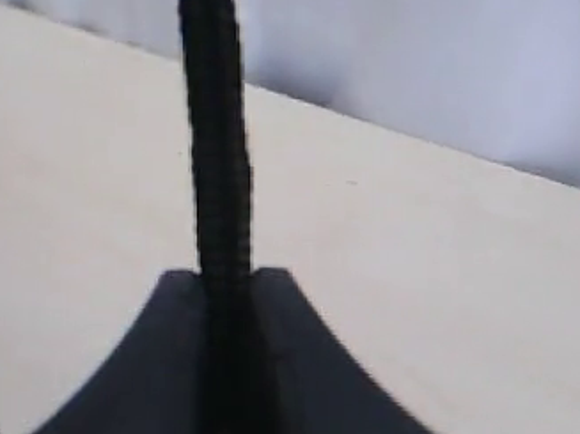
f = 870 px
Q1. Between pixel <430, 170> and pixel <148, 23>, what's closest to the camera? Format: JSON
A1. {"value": "pixel <430, 170>"}

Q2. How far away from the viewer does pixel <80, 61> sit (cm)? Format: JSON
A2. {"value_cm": 59.9}

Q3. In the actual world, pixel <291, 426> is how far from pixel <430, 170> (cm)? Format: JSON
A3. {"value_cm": 44.3}

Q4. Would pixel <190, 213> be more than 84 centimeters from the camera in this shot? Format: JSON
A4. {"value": false}

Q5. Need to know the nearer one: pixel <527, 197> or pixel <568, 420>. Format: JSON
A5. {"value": "pixel <568, 420>"}

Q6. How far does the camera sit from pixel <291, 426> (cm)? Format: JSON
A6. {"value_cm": 8.1}

